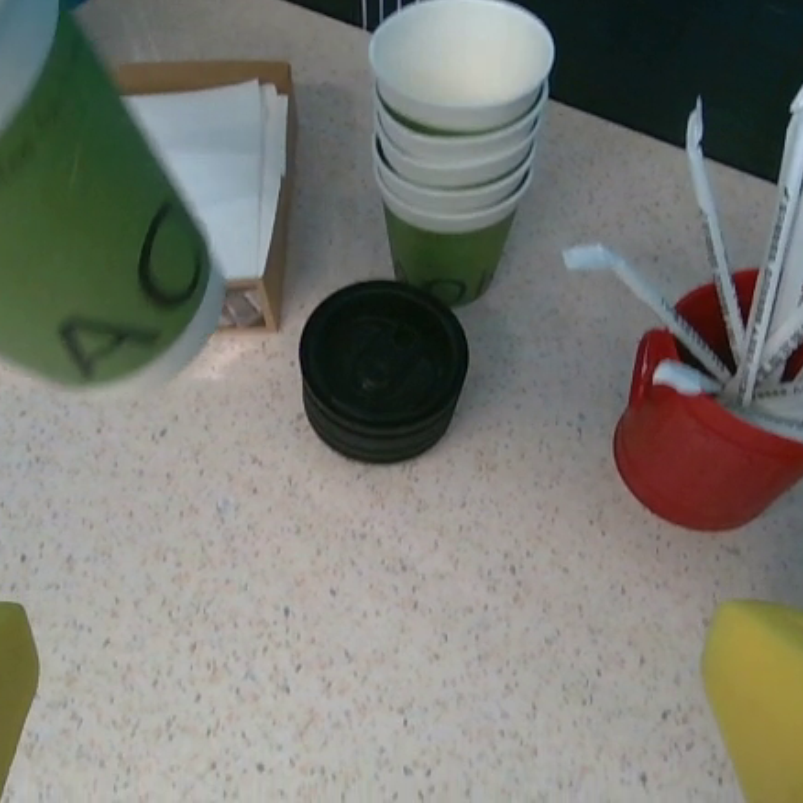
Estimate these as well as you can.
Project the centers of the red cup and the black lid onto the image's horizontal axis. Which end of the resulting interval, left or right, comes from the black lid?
Left.
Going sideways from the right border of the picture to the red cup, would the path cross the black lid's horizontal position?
No.
